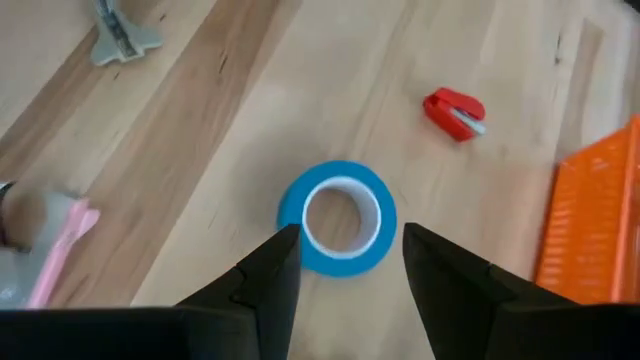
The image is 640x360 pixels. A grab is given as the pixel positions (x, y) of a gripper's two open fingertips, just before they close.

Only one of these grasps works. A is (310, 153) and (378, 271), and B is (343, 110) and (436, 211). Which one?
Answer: A

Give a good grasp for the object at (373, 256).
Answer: [[319, 150], [351, 291]]

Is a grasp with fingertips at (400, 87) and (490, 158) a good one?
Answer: Yes

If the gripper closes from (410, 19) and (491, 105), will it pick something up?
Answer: No

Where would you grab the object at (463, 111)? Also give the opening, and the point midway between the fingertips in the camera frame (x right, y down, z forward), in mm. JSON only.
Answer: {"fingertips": [[438, 139], [464, 91]], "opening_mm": 46, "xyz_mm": [87, -46, 226]}

